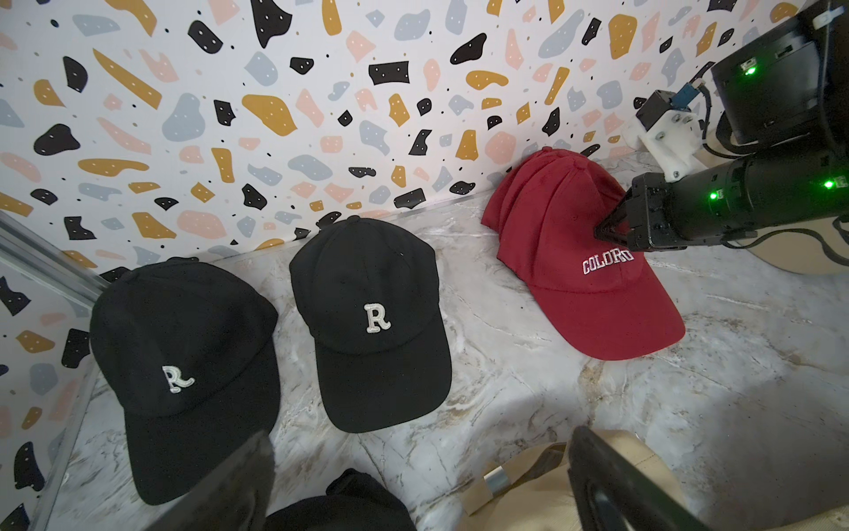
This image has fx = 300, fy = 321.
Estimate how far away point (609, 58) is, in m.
0.435
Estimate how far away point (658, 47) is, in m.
0.442
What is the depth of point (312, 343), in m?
0.393
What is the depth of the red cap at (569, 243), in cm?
37.0
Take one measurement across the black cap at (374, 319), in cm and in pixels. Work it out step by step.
True span: about 16.3 cm
Edges: (312, 335), (438, 304)
Span in the image = sqrt((438 - 312)^2 + (335 - 304)^2) = 130 px
